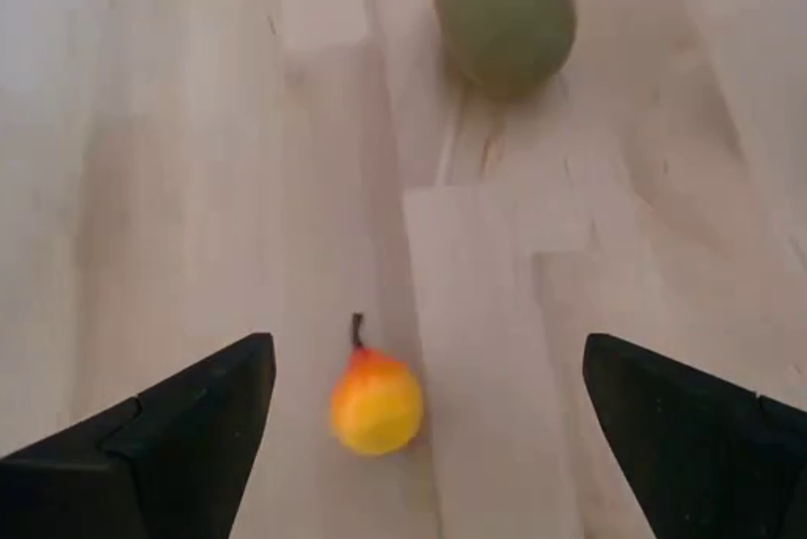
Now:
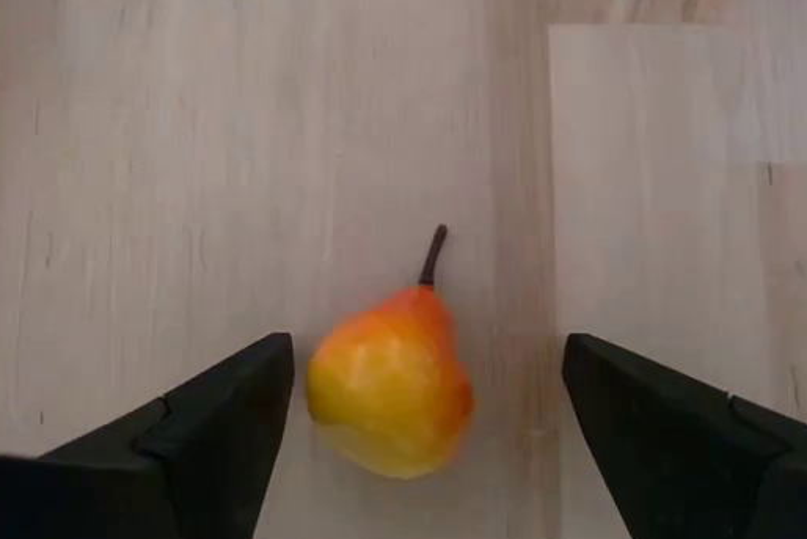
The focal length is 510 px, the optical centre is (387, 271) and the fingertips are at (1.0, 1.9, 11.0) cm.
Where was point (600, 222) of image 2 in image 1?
[446, 305]
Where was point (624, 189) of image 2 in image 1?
[457, 283]
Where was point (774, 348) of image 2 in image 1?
[557, 378]
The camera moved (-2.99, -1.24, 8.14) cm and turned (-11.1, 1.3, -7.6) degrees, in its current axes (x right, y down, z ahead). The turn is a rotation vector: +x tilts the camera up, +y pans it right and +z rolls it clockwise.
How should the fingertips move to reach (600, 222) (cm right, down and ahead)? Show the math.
In image 1: (446, 305)
Lens distortion: small
Corrected for the turn = (446, 305) rotated by (11.1, -1.3, 7.6) degrees = (436, 213)
Disparity in x = 436 - 600 = -164 px
Pixels from centre = 436 - 387 = 49 px
Depth = (focal length · move right - pixels from centre · move ahead) / disparity = (510 · (-2.99) - 49 · 8.14) / (-164) = (-1524.9 - 398.86) / (-164) = -1923.76 / (-164) = 11.7 cm
Right of the camera = (x - centre x) · depth / focal length = (600 - 387) · 11.7 / 510 = 4.9 cm
Down from the camera = (y - centre y) · depth / focal length = (222 - 271) · 11.7 / 510 = -1.1 cm
From the fingertips = (right, down, depth) - fingertips = (4.9, -1.1, 11.7) - (1.0, 1.9, 11.0) = (3.9, -3.0, 0.7) cm
Between the fingers? no
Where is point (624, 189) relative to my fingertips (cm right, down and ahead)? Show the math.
In image 1: (457, 283)
Lens distortion: small
Corrected for the turn = (457, 283) rotated by (11.1, -1.3, 7.6) degrees = (450, 192)
Disparity in x = 450 - 624 = -174 px
Pixels from centre = 450 - 387 = 63 px
Depth = (focal length · move right - pixels from centre · move ahead) / disparity = (510 · (-2.99) - 63 · 8.14) / (-174) = (-1524.9 - 512.82) / (-174) = -2037.72 / (-174) = 11.7 cm
Right of the camera = (x - centre x) · depth / focal length = (624 - 387) · 11.7 / 510 = 5.4 cm
Down from the camera = (y - centre y) · depth / focal length = (189 - 271) · 11.7 / 510 = -1.9 cm
From the fingertips = (right, down, depth) - fingertips = (5.4, -1.9, 11.7) - (1.0, 1.9, 11.0) = (4.4, -3.8, 0.7) cm
Between the fingers? no
